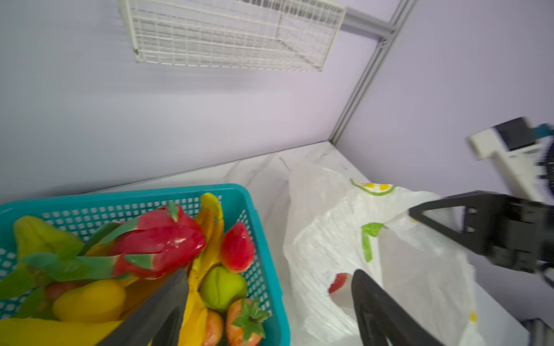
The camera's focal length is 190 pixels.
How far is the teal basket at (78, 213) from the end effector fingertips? 35.2 cm
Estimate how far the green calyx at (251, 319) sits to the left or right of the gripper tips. 2.5 cm to the left
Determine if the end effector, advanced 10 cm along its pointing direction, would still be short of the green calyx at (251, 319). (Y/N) N
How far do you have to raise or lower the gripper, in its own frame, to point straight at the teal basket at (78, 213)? 9.7 cm down
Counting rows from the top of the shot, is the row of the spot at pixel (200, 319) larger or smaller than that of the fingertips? larger
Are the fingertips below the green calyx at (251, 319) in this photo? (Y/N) N
